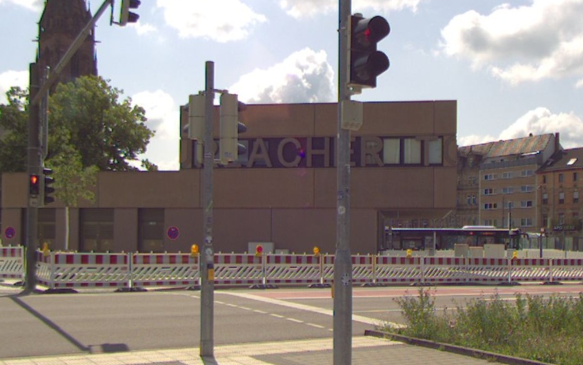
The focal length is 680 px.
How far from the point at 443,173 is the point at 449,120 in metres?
2.31

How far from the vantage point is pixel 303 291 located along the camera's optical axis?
1754cm

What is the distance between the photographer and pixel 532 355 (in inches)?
304

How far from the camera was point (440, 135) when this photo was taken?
100ft

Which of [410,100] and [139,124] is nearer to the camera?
[410,100]

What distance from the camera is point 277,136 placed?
3199cm

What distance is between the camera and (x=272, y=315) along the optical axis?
480 inches

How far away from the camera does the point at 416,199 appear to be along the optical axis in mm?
30423

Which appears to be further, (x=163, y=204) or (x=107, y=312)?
(x=163, y=204)

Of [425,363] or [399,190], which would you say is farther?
[399,190]

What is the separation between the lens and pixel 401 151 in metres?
31.0

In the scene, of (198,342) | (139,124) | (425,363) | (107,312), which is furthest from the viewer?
(139,124)

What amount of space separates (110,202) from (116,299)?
19070 mm

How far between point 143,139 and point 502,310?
73516mm

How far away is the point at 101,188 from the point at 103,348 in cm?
2540

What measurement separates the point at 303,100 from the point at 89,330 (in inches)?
890

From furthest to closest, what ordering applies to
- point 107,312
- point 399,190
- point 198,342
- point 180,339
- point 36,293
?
point 399,190 > point 36,293 > point 107,312 > point 180,339 > point 198,342

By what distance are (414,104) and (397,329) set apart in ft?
71.5

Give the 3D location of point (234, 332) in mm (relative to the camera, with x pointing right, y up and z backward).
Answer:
(-837, -2138, -10014)

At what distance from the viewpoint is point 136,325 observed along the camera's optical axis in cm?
1077

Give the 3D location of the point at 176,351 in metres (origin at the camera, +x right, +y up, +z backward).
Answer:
(-1.41, -1.99, -8.26)

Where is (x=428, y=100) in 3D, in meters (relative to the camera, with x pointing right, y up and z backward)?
(6.18, 3.52, -30.76)

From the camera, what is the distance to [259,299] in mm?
15023
